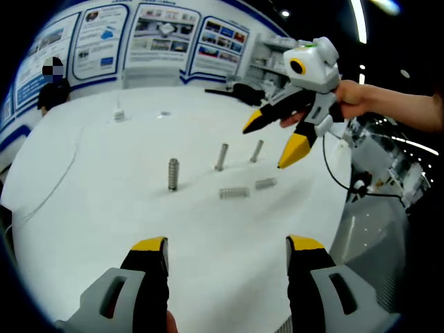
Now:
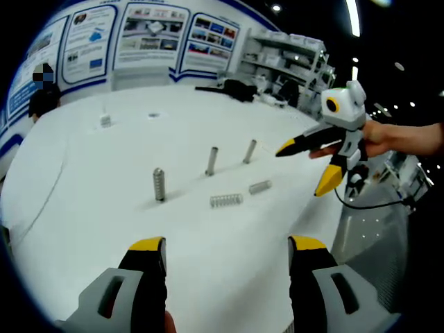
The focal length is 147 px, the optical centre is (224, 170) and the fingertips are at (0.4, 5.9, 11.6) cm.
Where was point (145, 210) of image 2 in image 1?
[156, 199]
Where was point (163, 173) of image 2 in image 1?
[178, 163]
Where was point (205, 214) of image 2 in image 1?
[213, 205]
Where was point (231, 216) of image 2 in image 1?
[238, 209]
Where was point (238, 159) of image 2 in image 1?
[246, 157]
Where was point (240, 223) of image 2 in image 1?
[246, 215]
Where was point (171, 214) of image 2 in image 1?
[181, 204]
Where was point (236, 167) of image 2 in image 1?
[244, 165]
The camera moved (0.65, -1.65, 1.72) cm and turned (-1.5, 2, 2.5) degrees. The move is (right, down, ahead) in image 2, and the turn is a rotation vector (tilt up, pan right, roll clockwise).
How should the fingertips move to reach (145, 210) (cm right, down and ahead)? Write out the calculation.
Same point in image 1: (156, 199)
Lens distortion: too large to triangulate
Estimated depth ≈ 18.5 cm
Right of the camera ≈ -11.4 cm
Down from the camera ≈ 5.8 cm
From the fingertips = (right, down, depth) - fingertips = (-11.4, 5.8, 18.5) - (0.4, 5.9, 11.6) = (-11.8, -0.1, 6.9) cm
Between the fingers? no
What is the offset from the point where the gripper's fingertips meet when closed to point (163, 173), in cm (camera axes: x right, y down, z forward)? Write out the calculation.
Same point in image 1: (178, 163)
Lens distortion: small
Corrected for the turn = (178, 163) rotated by (1.5, -2, -2.5) degrees = (172, 161)
Disparity in y = 161 - 173 = -12 px
Pixels from centre = 161 - 170 = -9 px
Depth = (focal length · move down - pixels from centre · move ahead) / disparity = (147 · (-1.65) - (-9) · 1.72) / (-12) = (-242.55 - (-15.48)) / (-12) = -227.07 / (-12) = 18.9 cm
Right of the camera ≈ -8.4 cm
Down from the camera ≈ 0.5 cm
From the fingertips = (right, down, depth) - fingertips = (-8.4, 0.5, 18.9) - (0.4, 5.9, 11.6) = (-8.8, -5.4, 7.3) cm
Between the fingers? no
